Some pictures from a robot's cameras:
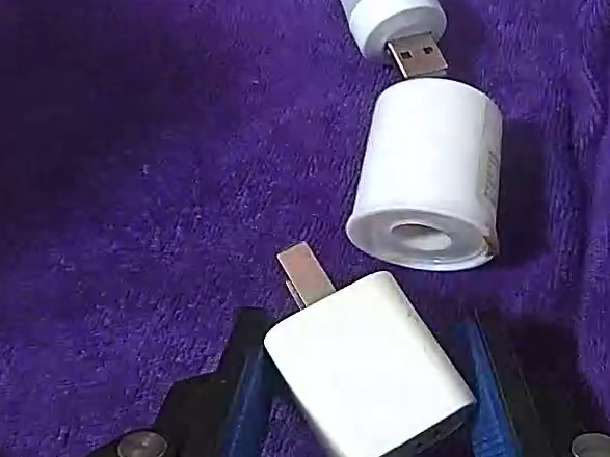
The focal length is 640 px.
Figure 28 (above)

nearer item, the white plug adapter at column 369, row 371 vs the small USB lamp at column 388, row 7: the white plug adapter
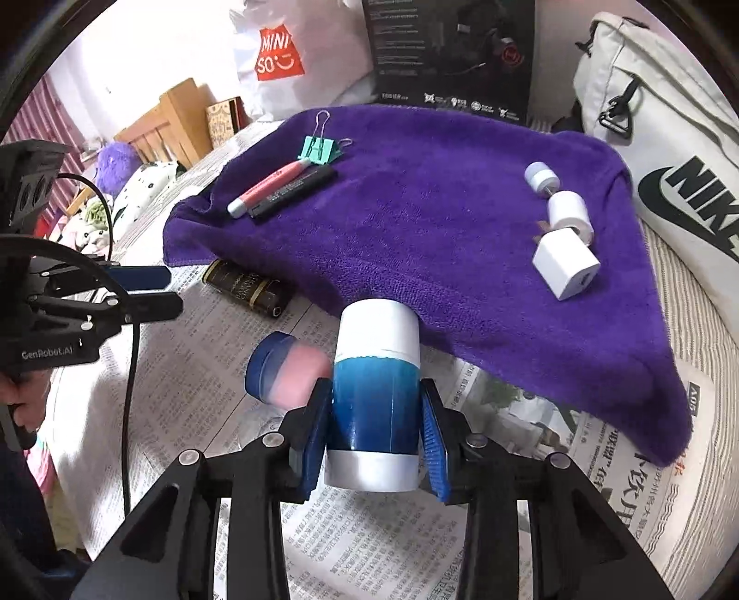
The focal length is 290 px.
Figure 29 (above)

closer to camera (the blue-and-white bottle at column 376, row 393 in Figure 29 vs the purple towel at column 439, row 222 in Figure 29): the blue-and-white bottle
